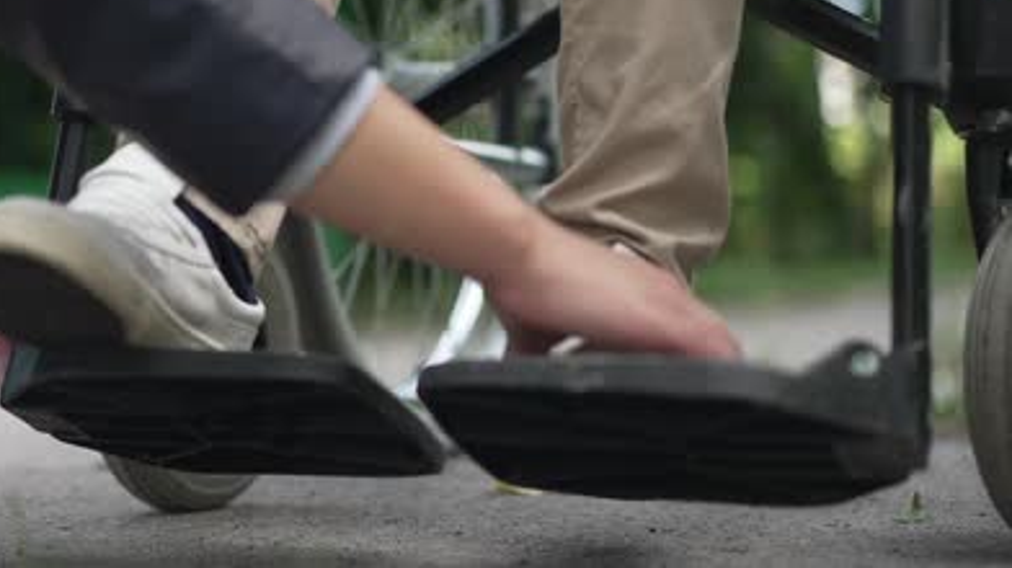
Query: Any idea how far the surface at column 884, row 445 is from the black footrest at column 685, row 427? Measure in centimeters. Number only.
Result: 10.0
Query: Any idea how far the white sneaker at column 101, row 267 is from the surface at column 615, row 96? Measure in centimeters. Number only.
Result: 30.4
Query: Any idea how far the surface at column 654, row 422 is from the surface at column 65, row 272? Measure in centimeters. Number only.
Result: 29.3
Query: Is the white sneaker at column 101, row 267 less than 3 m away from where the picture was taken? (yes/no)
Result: Yes
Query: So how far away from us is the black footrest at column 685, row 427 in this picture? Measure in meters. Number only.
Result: 1.326
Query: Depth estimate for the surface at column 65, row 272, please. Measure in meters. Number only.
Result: 1.333
